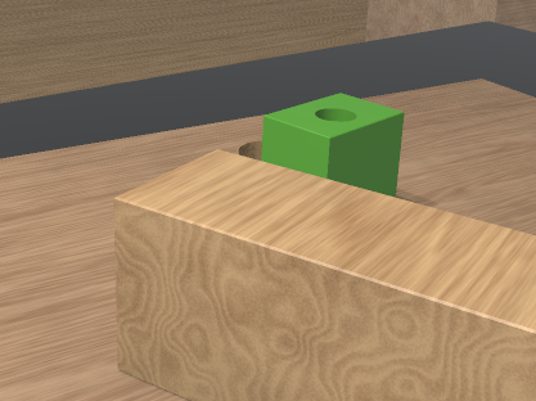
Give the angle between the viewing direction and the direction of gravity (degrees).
66
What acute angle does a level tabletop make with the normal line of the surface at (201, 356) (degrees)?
0
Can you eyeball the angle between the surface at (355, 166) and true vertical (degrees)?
0
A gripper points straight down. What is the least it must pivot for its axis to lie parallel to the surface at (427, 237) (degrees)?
90
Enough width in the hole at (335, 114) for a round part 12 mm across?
Yes
